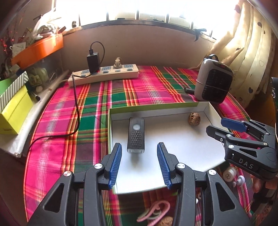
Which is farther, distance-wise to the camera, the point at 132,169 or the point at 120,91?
the point at 120,91

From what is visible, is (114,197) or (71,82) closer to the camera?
(114,197)

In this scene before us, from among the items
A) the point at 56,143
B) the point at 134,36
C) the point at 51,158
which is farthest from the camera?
the point at 134,36

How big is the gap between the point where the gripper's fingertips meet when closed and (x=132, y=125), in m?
0.060

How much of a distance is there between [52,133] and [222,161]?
377 millimetres

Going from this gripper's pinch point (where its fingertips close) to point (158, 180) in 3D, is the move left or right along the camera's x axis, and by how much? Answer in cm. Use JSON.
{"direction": "right", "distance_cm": 3.1}

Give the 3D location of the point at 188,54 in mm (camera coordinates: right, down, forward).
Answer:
(260, -336, 446)

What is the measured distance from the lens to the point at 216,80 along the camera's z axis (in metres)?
0.220

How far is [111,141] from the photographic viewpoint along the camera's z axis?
0.169m

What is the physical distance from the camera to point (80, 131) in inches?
7.72

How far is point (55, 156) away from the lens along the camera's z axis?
15.3 cm

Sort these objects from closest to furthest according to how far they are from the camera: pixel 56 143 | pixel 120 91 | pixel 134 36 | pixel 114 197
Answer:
pixel 114 197, pixel 56 143, pixel 120 91, pixel 134 36

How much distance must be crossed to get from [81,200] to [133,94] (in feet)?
0.868

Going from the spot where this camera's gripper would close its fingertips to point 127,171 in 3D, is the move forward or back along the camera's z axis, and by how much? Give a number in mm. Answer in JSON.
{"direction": "forward", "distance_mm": 22}

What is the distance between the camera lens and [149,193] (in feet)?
0.432

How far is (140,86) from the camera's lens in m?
0.316

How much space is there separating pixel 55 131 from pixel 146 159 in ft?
0.676

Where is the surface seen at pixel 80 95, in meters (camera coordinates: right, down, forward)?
(-0.174, -0.069, 0.280)

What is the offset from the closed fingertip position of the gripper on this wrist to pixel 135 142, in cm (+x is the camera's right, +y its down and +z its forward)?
(-0.5, 0.2, 3.3)

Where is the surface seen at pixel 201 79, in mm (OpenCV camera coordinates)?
(166, -105, 238)

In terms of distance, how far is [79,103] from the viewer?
25.4cm

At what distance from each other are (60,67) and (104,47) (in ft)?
0.806

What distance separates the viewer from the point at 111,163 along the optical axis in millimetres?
81

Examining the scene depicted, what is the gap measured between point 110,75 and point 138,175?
11.90 inches

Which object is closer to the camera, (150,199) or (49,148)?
(150,199)

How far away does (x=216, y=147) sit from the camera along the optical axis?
0.182 m
